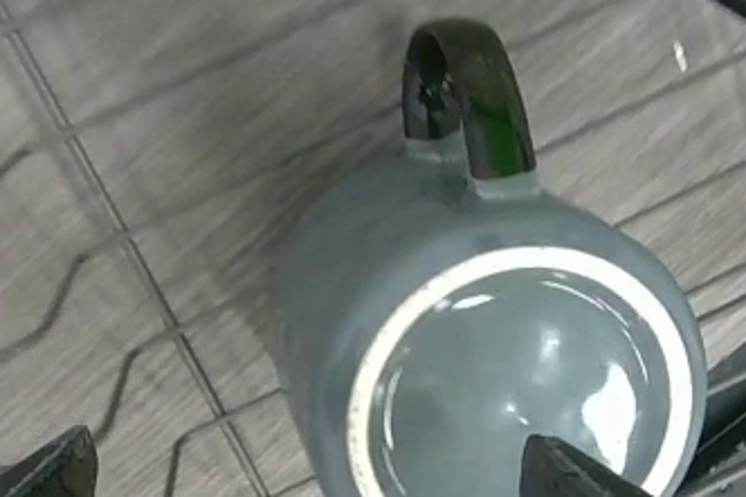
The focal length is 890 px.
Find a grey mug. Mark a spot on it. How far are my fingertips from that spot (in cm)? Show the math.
Where the fingertips would meet: at (316, 443), depth: about 14.9 cm
Grey mug: at (461, 318), depth: about 16.7 cm
Ahead = object depth - fingertip depth = 16.7 - 14.9 = 1.8 cm
Right of the fingertips: about 2.7 cm
Down from the fingertips: about -2.1 cm
Distance = sqrt(ahead^2 + right^2 + down^2) = sqrt(1.8^2 + 2.7^2 + (-2.1)^2) = 3.9 cm
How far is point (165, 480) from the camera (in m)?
0.287
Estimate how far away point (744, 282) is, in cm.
29.8
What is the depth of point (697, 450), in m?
0.324
